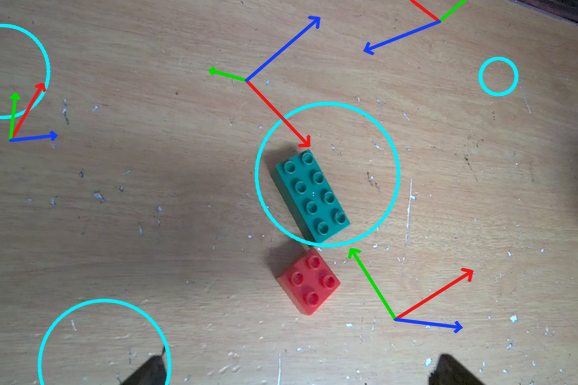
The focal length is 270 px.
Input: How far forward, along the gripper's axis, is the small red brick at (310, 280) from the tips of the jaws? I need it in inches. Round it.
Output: ~4 inches
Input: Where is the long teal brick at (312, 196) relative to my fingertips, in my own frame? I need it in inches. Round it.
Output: 1 inch to the right; 0 inches up; 5 inches forward
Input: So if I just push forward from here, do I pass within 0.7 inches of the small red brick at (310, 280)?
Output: Nope
